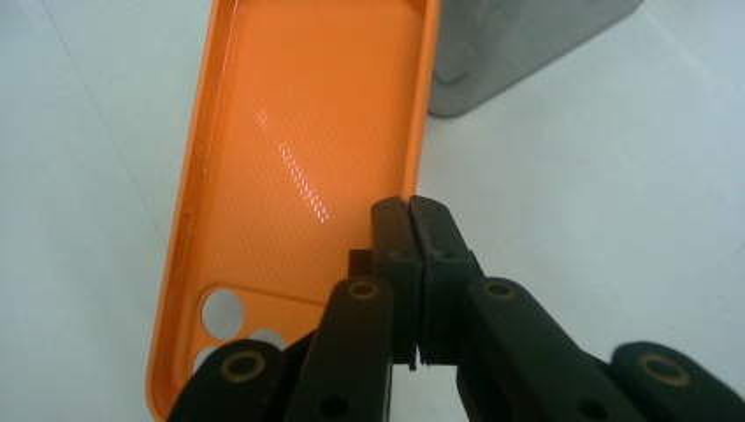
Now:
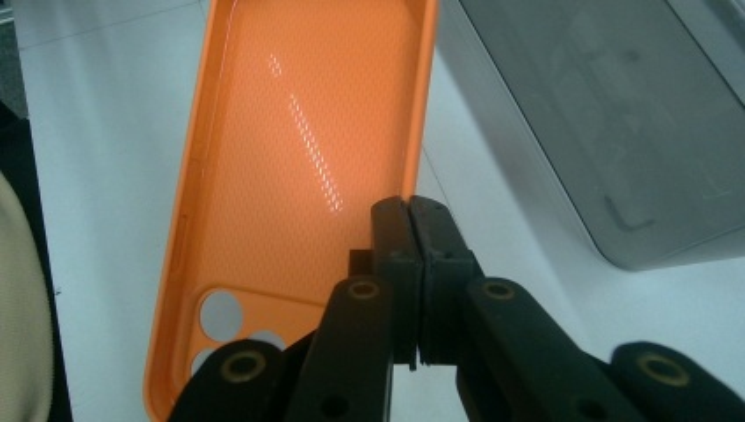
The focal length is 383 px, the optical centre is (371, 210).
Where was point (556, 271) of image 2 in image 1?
hidden
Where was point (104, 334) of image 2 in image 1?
out of view
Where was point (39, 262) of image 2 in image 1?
out of view
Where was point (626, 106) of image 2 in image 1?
out of view
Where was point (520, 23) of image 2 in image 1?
out of view
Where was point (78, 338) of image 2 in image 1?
out of view
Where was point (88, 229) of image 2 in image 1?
out of view
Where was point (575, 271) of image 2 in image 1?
hidden
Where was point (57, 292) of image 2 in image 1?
out of view
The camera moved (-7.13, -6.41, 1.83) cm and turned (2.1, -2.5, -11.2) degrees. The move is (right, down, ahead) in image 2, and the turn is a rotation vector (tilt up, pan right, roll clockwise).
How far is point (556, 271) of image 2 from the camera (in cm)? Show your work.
Same point in image 1: hidden, so can't triangulate
Estimated depth ≈ 19.6 cm
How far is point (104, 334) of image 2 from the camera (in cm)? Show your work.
Same point in image 1: out of view, so can't triangulate
Estimated depth ≈ 18.3 cm
